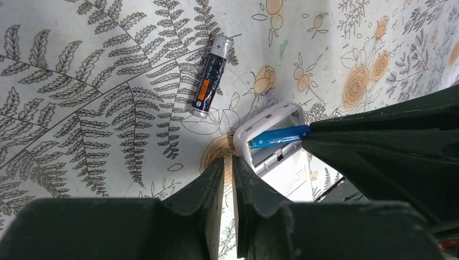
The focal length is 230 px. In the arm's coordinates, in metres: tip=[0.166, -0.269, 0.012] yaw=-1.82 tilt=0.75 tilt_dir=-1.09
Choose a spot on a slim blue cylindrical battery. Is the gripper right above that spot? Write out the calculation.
Slim blue cylindrical battery: pixel (273, 137)
Where the gripper would land: (222, 158)
Error right in the picture ≈ 0.026 m
Error up in the picture ≈ 0.015 m
Picture right, in the arm's axes = (cos(yaw), sin(yaw)) = (cos(-1.82), sin(-1.82)) = (-0.247, -0.969)
Picture up, in the arm's axes = (-sin(yaw), cos(yaw)) = (0.969, -0.247)
Move = error right × picture right + error up × picture up = 0.026 × (-0.247, -0.969) + 0.015 × (0.969, -0.247) = (0.008, -0.029) m
Target = tip + move = (0.166, -0.269) + (0.008, -0.029) = (0.174, -0.298) m
Length of the move = √(0.008² + (-0.029)²) = 0.030 m
Lined up (within 0.02 m)? 0.030 ≥ 0.02, so no
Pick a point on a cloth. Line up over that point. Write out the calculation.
Cloth: pixel (104, 137)
Where the gripper would land: (222, 158)
Error right in the picture ≈ -0.066 m
Error up in the picture ≈ 0.032 m
Picture right, in the arm's axes = (cos(yaw), sin(yaw)) = (cos(-1.82), sin(-1.82)) = (-0.247, -0.969)
Picture up, in the arm's axes = (-sin(yaw), cos(yaw)) = (0.969, -0.247)
Move = error right × picture right + error up × picture up = -0.066 × (-0.247, -0.969) + 0.032 × (0.969, -0.247) = (0.047, 0.056) m
Target = tip + move = (0.166, -0.269) + (0.047, 0.056) = (0.213, -0.213) m
Length of the move = √(0.047² + 0.056²) = 0.073 m
Already lined up (within 0.02 m)? 0.073 ≥ 0.02, so no
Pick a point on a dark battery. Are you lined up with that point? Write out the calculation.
Dark battery: pixel (222, 45)
Where the gripper would land: (222, 158)
Error right in the picture ≈ -0.008 m
Error up in the picture ≈ 0.070 m
Picture right, in the arm's axes = (cos(yaw), sin(yaw)) = (cos(-1.82), sin(-1.82)) = (-0.247, -0.969)
Picture up, in the arm's axes = (-sin(yaw), cos(yaw)) = (0.969, -0.247)
Move = error right × picture right + error up × picture up = -0.008 × (-0.247, -0.969) + 0.070 × (0.969, -0.247) = (0.070, -0.010) m
Target = tip + move = (0.166, -0.269) + (0.070, -0.010) = (0.236, -0.279) m
Length of the move = √(0.070² + (-0.010)²) = 0.071 m
Lined up (within 0.02 m)? 0.071 ≥ 0.02, so no
